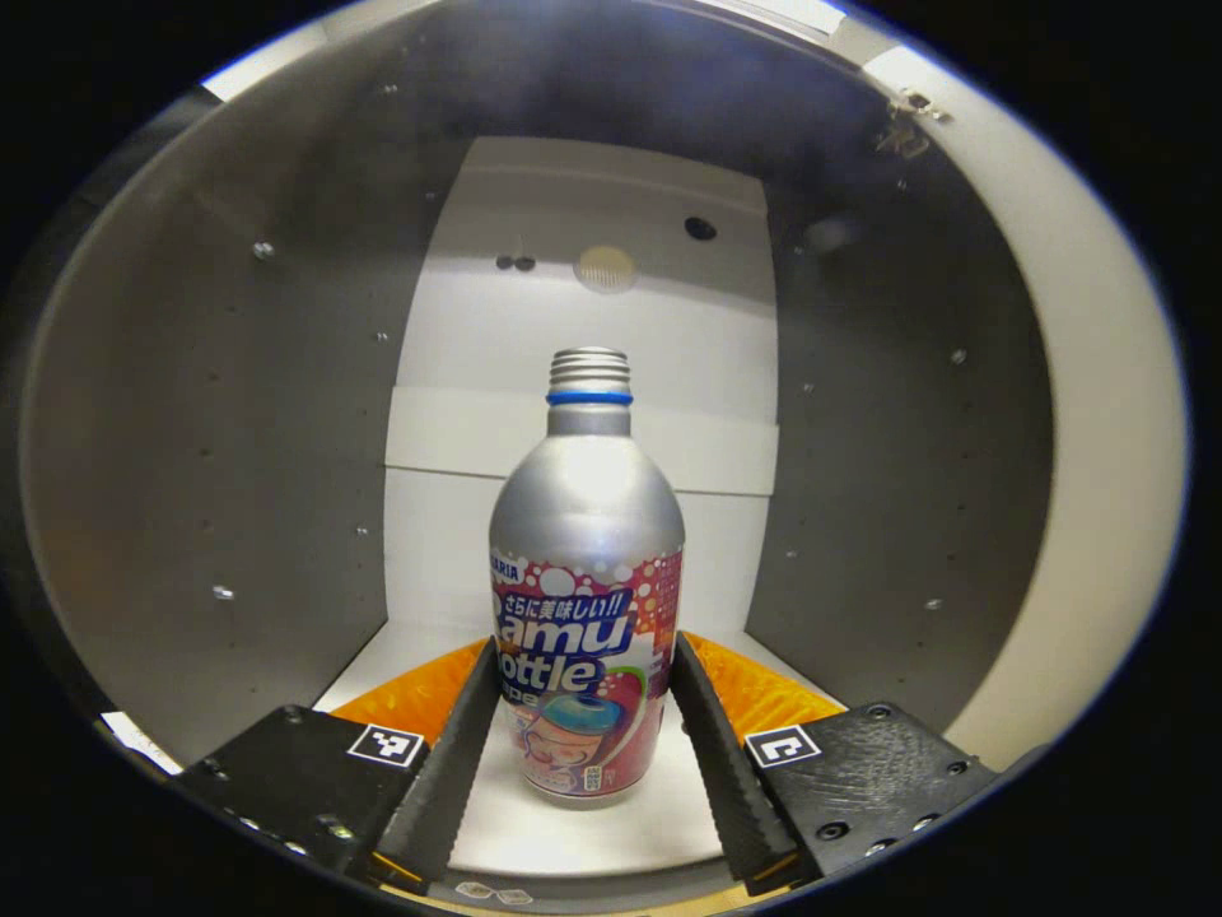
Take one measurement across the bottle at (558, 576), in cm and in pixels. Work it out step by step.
Actual size ≈ 5.0 cm
Edges: (491, 580), (679, 569)
Apparent size = sqrt((679 - 491)^2 + (580 - 569)^2) = 188 px
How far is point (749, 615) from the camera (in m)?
0.329
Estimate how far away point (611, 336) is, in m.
0.316
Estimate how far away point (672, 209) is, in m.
0.334
